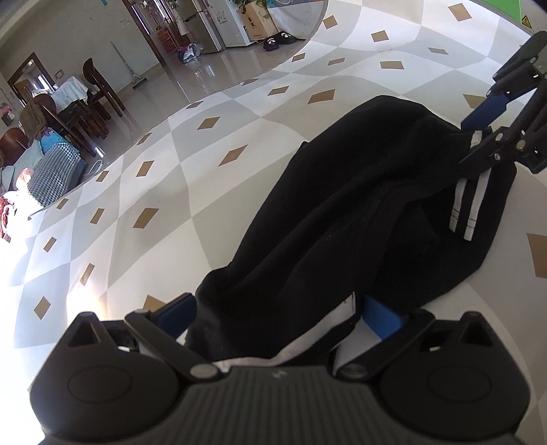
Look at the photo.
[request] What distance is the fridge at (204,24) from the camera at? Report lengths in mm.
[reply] About 1936 mm from the camera.
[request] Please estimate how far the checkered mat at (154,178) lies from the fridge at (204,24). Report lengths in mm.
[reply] 2670 mm or so.
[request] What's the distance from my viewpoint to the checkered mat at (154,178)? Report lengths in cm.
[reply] The depth is 45.0 cm.
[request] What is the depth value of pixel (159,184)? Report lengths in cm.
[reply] It's about 42.8 cm away.
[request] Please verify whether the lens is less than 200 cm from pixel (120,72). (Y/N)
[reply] N
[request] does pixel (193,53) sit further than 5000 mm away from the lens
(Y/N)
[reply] N
